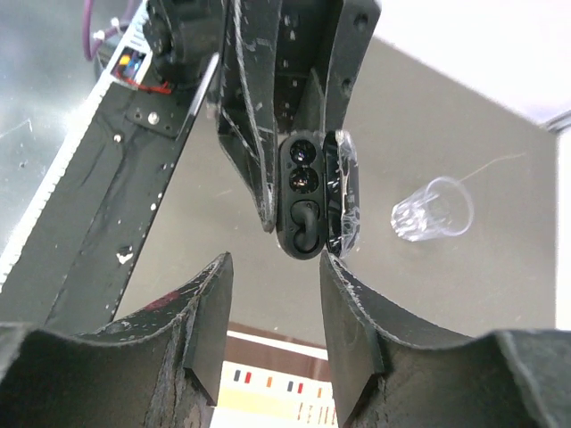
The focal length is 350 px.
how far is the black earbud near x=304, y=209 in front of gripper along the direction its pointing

0.040 m

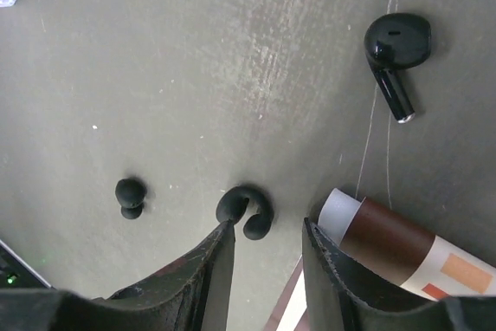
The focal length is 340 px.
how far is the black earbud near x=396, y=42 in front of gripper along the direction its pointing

0.008 m

